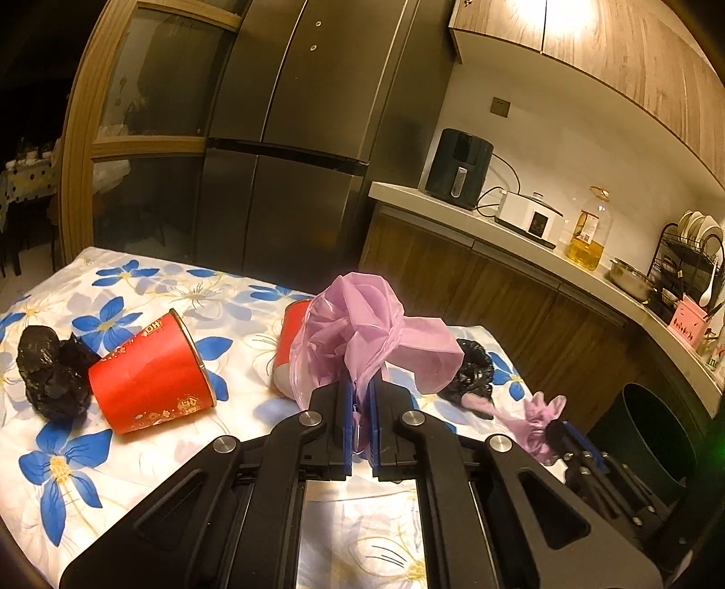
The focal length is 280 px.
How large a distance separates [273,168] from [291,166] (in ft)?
0.243

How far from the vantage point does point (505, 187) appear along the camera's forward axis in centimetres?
109.0

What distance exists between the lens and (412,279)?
859mm

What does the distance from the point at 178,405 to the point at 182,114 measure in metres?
1.247

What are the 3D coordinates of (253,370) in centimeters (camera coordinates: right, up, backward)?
(-9.9, -6.8, -23.9)

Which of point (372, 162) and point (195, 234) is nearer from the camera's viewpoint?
point (372, 162)

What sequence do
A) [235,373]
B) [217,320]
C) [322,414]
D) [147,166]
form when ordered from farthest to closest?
[147,166]
[217,320]
[235,373]
[322,414]

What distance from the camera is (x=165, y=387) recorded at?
13.8 centimetres

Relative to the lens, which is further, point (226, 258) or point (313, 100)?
point (226, 258)

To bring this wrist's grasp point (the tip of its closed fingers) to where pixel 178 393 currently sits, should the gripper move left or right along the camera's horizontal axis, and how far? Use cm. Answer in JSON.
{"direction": "left", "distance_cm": 11.7}

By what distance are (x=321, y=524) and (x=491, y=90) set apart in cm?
153.8

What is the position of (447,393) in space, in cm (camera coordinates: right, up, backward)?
(9.6, -10.6, -28.4)

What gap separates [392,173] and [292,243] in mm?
422

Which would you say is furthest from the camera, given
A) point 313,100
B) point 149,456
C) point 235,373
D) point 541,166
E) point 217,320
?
point 541,166

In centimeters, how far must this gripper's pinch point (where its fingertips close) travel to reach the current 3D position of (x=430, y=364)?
3.7

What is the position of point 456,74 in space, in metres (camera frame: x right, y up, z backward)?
(0.472, 1.086, -0.989)

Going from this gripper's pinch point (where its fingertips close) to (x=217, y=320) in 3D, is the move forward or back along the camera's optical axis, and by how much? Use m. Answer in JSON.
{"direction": "forward", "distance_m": 0.155}

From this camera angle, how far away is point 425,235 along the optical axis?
31.40 inches

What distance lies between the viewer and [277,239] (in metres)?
0.860

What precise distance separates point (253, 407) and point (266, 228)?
0.766 m

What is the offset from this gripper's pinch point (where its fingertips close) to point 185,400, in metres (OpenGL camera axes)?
(-0.116, -0.034, -0.019)

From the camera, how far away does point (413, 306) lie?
88.3 cm

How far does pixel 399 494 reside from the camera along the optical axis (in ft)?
0.542

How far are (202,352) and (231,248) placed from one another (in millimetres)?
839

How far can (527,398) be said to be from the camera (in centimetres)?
32.9

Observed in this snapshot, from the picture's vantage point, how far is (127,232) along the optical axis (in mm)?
843
